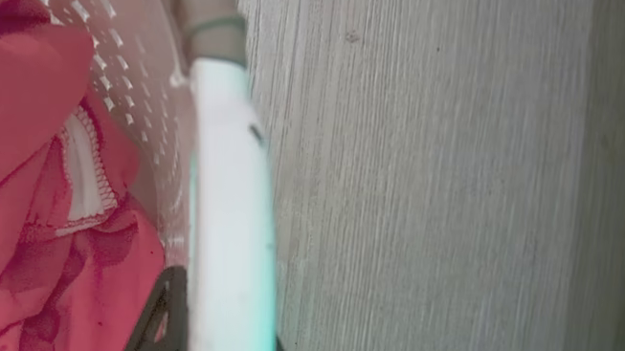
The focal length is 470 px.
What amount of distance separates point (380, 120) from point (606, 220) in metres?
0.118

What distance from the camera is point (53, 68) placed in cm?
12.8

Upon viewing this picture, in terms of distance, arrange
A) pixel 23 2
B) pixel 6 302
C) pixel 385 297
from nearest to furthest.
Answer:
pixel 23 2
pixel 6 302
pixel 385 297

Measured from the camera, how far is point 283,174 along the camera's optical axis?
23.6 cm

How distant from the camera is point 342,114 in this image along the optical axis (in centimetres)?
24.3

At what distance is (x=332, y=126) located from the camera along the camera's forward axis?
9.49 inches

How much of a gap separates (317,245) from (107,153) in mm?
112

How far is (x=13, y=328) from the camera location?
15.9cm

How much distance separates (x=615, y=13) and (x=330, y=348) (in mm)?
214

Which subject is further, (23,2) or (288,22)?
(288,22)

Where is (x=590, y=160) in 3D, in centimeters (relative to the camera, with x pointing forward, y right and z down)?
(26.2, 12.9, -0.6)

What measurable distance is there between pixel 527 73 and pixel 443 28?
46mm

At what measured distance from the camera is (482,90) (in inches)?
10.08

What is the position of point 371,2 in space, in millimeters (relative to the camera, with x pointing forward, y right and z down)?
(250, 27, -85)

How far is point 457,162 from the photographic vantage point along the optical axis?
251mm

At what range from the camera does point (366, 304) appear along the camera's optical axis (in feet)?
0.774

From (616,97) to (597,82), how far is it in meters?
0.012

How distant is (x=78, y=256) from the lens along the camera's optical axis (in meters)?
0.177

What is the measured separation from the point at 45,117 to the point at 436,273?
18.9 centimetres

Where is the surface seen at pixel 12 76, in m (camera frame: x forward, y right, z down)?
(0.120, -0.083, -0.029)

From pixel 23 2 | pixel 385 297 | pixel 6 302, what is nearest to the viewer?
pixel 23 2

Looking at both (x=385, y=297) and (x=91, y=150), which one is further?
(x=385, y=297)

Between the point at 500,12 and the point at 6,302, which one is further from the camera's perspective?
the point at 500,12
